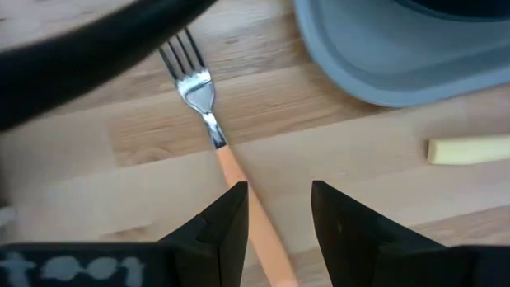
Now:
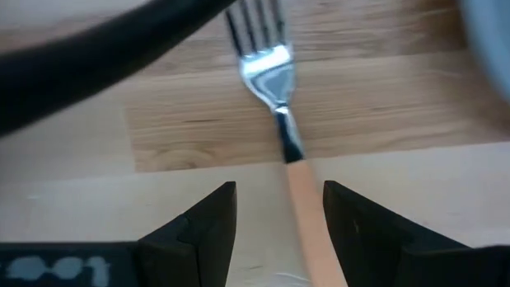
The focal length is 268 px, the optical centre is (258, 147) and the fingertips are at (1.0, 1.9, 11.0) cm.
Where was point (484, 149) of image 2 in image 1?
[354, 123]
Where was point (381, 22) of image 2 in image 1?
[266, 49]
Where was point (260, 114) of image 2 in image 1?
[195, 118]
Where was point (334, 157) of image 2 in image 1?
[248, 141]
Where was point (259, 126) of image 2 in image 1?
[195, 127]
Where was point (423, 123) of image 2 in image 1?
[307, 111]
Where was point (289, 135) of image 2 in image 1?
[216, 130]
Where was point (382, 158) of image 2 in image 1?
[283, 138]
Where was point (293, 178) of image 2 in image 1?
[222, 159]
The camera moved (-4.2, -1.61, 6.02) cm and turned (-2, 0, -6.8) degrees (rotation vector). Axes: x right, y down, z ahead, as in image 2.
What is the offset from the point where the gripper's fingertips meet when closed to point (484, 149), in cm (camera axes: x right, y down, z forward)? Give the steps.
Same point in image 1: (354, 123)
Lens distortion: small
With the camera's turn undone = (354, 123) rotated by (2, 0, 6.8) degrees = (357, 125)
Shift in x = 357 - 484 = -127 px
Pixels from centre = 357 - 258 = 99 px
Depth = (focal length * move right - pixels from centre * move ahead) / shift = (268 * (-4.2) - 99 * 6.02) / (-127) = (-1125.6 - 595.98) / (-127) = -1721.58 / (-127) = 13.6 cm
Right of the camera = (x - centre x) * depth / focal length = (484 - 258) * 13.6 / 268 = 11.5 cm
Down from the camera = (y - centre y) * depth / focal length = (149 - 147) * 13.6 / 268 = 0.1 cm
Offset = (right, down, depth) - fingertips = (11.5, 0.1, 13.6) - (1.0, 1.9, 11.0) = (10.5, -1.8, 2.6) cm
Between the fingers? no
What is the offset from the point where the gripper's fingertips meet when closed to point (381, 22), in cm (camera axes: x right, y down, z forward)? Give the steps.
Same point in image 1: (266, 49)
Lens distortion: small
With the camera's turn undone = (266, 49) rotated by (2, 0, 6.8) degrees = (278, 40)
Shift in x = 278 - 381 = -103 px
Pixels from centre = 278 - 258 = 20 px
Depth = (focal length * move right - pixels from centre * move ahead) / shift = (268 * (-4.2) - 20 * 6.02) / (-103) = (-1125.6 - 120.4) / (-103) = -1246 / (-103) = 12.1 cm
Right of the camera = (x - centre x) * depth / focal length = (381 - 258) * 12.1 / 268 = 5.6 cm
Down from the camera = (y - centre y) * depth / focal length = (22 - 147) * 12.1 / 268 = -5.6 cm
Offset = (right, down, depth) - fingertips = (5.6, -5.6, 12.1) - (1.0, 1.9, 11.0) = (4.6, -7.5, 1.1) cm
Between the fingers? no
